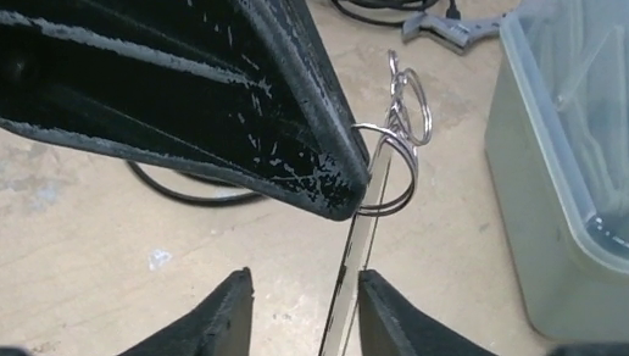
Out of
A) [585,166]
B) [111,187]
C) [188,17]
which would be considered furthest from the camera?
[111,187]

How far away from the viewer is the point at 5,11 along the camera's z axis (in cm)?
9.0

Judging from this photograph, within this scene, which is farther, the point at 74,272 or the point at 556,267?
the point at 74,272

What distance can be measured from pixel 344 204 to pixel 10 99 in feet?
0.23

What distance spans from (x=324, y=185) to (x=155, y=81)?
0.129 feet

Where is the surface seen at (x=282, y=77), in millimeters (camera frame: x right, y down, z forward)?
(-6, -18, 97)

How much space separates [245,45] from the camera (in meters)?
0.10

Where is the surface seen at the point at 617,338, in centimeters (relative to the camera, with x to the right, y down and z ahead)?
(18.3, 9.7, 31.8)

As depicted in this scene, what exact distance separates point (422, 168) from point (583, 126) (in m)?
0.17

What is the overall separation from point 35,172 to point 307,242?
0.22 metres

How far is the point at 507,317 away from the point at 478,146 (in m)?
0.16

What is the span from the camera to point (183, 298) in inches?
13.49

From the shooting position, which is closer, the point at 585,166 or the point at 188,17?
the point at 188,17

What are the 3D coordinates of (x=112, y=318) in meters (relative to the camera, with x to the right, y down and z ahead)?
(-0.127, 0.088, 0.331)

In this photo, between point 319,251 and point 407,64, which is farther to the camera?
point 407,64

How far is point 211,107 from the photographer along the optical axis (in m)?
0.10

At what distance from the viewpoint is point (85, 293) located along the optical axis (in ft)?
1.12

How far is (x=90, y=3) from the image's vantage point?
0.315 feet

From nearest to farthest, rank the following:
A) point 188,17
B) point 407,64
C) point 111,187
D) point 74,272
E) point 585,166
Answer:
1. point 188,17
2. point 585,166
3. point 74,272
4. point 111,187
5. point 407,64

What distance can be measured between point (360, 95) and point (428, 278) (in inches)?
7.62

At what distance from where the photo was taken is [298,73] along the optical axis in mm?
96

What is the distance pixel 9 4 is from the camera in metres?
0.09

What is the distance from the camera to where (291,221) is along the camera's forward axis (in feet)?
1.27
